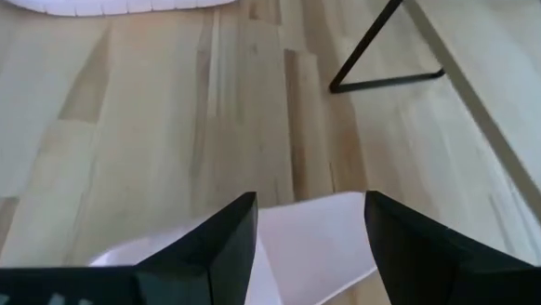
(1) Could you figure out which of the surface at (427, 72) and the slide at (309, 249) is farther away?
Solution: The farther one is the surface at (427, 72).
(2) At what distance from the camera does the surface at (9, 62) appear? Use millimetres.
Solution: That's 280 millimetres.
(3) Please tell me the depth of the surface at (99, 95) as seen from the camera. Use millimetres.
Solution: 290 millimetres from the camera.
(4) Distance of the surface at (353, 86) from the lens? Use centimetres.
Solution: It's about 38.3 centimetres away.
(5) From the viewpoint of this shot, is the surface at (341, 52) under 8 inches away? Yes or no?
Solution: no
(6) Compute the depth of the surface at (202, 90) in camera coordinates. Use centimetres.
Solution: Looks like 32.2 centimetres.
